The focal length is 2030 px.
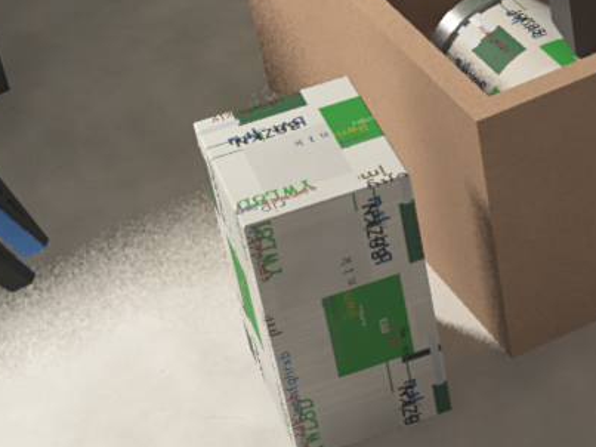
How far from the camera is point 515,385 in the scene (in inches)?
32.48

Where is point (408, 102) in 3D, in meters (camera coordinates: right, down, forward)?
(0.046, -0.050, 0.836)

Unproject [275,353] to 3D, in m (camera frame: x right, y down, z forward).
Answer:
(-0.008, 0.049, 0.778)

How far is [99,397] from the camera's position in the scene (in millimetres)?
867

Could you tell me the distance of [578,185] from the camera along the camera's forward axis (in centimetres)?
80.6

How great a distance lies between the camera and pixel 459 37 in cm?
91.4

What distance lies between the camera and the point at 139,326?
0.90 m

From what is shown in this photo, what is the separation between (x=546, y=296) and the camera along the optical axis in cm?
82.9

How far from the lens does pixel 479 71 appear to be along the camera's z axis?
2.937 ft

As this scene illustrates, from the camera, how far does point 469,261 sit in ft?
2.76
